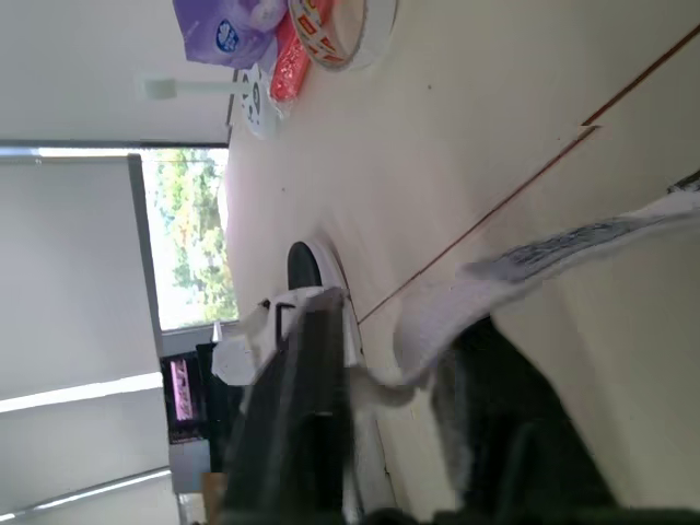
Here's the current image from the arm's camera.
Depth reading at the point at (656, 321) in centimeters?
about 9.8 centimetres

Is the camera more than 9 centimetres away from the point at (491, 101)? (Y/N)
Y

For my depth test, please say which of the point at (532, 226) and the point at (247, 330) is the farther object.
the point at (247, 330)

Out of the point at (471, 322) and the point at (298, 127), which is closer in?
the point at (471, 322)

